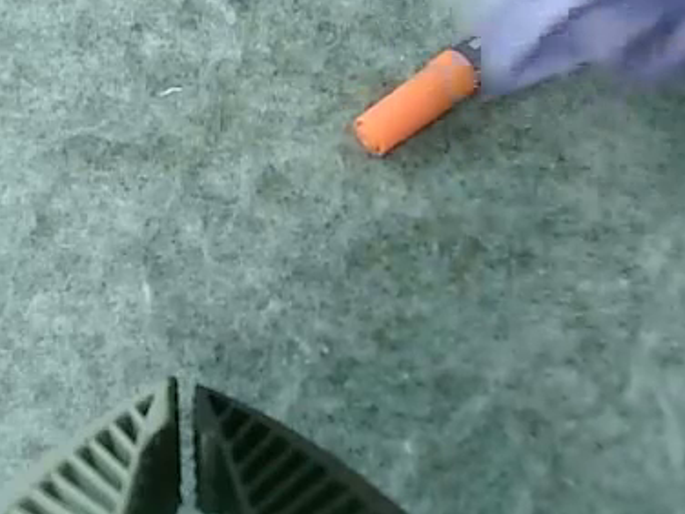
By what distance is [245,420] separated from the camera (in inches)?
4.82

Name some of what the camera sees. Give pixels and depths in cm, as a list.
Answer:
- orange cap (412, 104): 18.4 cm

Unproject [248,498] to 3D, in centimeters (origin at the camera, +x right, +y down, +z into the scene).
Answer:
(-1.2, 3.0, 10.2)

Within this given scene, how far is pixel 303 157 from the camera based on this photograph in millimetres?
187

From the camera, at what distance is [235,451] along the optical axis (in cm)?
11.4

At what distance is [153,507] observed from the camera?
0.111 metres

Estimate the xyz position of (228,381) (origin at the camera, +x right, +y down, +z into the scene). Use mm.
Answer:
(-24, 27, 177)

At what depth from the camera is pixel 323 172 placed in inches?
7.36

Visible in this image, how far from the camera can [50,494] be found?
0.100 metres

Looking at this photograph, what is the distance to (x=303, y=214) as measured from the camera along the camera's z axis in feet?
0.606

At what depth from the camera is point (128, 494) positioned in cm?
10.0
